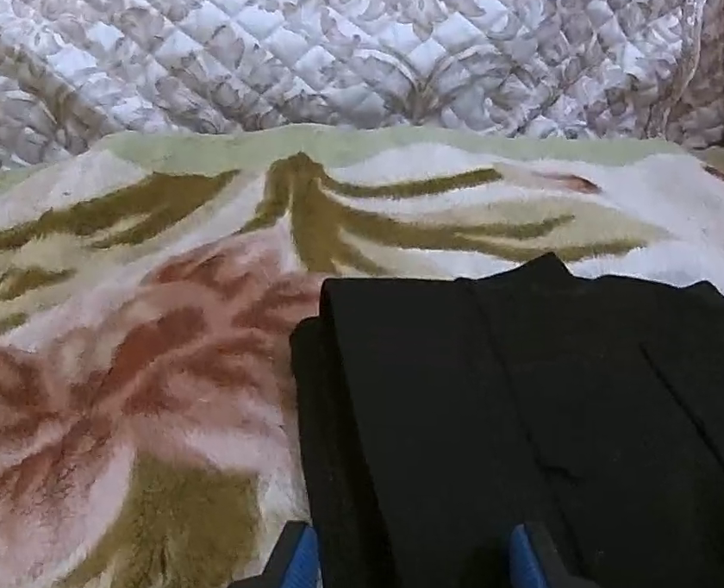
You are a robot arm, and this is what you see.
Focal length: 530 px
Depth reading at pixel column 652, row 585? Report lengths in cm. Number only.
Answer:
10.8
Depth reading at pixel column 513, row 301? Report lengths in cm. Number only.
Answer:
19.9
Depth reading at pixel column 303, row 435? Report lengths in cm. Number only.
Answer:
16.6
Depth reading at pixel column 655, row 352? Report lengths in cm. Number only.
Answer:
18.1
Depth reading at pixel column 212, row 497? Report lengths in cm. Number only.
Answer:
15.5
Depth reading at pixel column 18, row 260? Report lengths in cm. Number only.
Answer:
25.5
